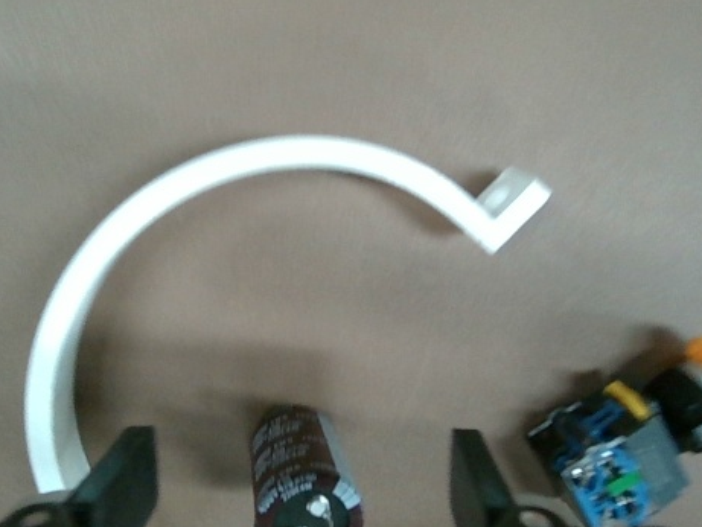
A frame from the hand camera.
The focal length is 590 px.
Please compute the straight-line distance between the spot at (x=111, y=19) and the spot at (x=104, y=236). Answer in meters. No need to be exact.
0.07 meters
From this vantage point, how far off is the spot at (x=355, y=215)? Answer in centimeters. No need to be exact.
19 centimeters
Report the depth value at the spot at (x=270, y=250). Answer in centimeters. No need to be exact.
19 centimeters
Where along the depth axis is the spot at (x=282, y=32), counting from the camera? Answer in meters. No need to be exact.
0.18 meters
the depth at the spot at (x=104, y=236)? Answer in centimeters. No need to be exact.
15 centimeters
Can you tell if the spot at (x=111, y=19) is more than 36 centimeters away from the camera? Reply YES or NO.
NO
